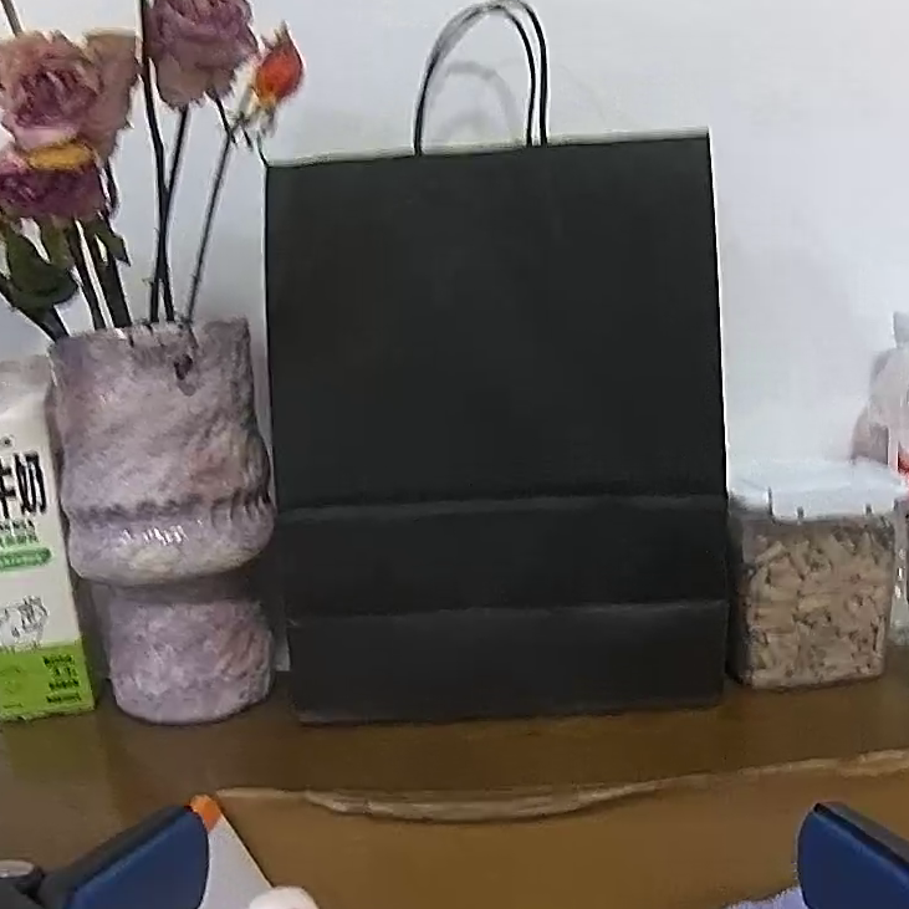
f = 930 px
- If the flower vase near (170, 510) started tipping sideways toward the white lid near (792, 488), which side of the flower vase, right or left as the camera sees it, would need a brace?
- Right.
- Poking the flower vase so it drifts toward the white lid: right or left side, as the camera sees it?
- Left.
